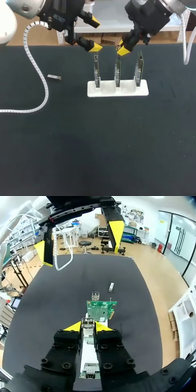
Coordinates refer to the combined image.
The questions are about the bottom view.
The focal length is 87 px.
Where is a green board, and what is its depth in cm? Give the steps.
Position in the image: (101, 309)
Opposite edges: (87, 311), (114, 311)
Size in pixels = 114 - 87 = 27 px
Actual size ≈ 6.8 cm
Distance = focal length · actual size / size in pixels = 87 · 6.8 / 27 = 21.9 cm
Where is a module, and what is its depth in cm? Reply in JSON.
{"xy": [110, 287], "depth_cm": 39.4}
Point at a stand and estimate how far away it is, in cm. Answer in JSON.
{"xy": [88, 353], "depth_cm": 22.2}
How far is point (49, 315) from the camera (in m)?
0.31
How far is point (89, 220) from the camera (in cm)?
281.7
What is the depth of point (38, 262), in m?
2.10
